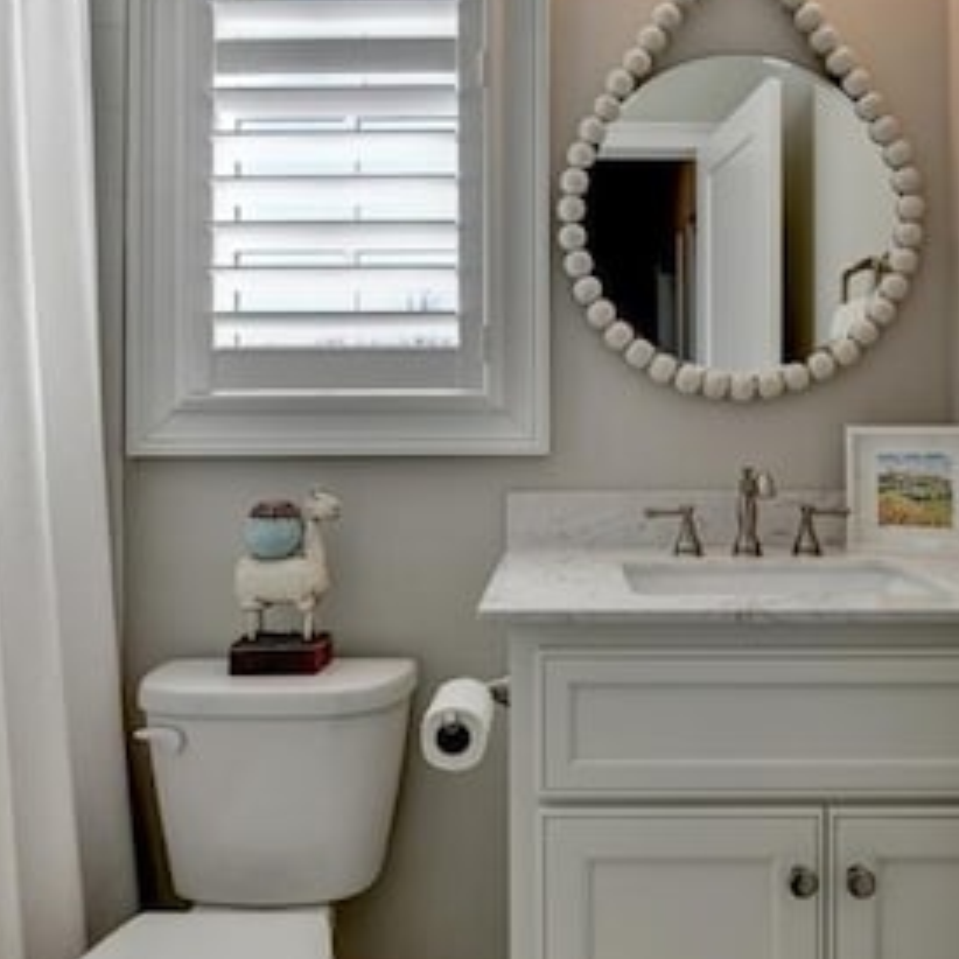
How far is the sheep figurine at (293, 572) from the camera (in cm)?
171.0
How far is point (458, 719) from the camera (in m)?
1.336
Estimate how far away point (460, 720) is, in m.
1.338
